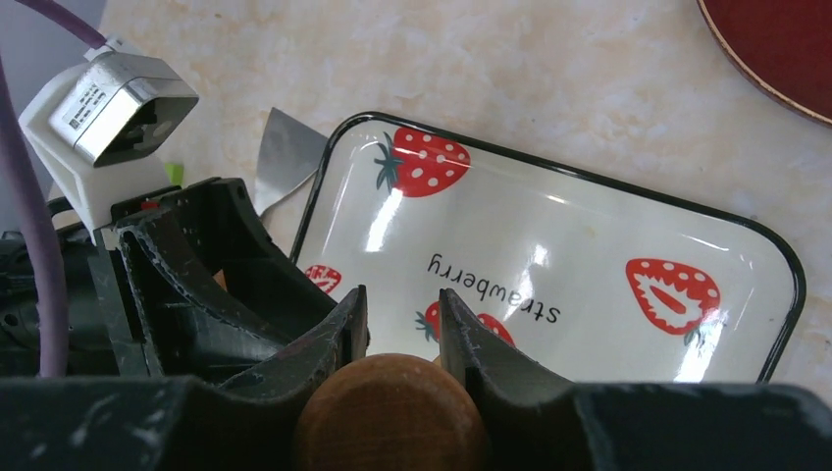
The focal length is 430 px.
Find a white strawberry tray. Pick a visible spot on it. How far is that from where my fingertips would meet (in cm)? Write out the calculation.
Where the fingertips would meet: at (404, 297), depth ≈ 14.9 cm
White strawberry tray: at (640, 287), depth ≈ 28.9 cm
Forward = object depth - fingertip depth = 28.9 - 14.9 = 14.0 cm
Right of the fingertips ≈ 15.8 cm
Down from the fingertips ≈ 1.3 cm
Straight-line distance = √(forward² + right² + down²) = √(14.0² + 15.8² + 1.3²) = 21.2 cm
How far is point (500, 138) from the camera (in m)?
0.334
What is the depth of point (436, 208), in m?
0.350
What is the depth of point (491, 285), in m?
0.329
